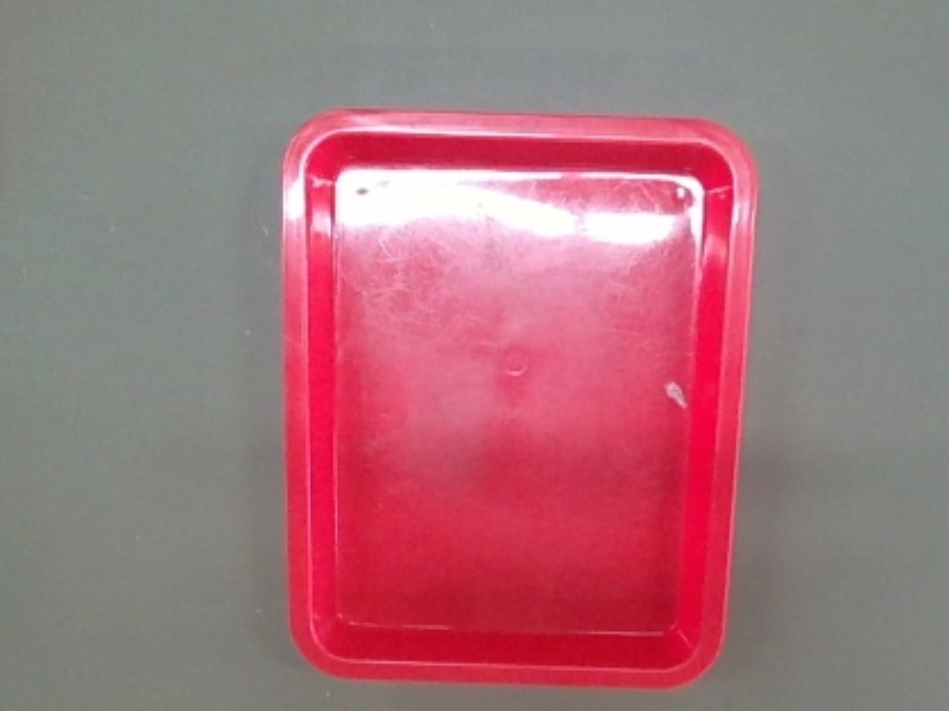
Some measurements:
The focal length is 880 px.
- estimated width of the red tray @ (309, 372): 10.3 inches
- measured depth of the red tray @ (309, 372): 19.9 inches
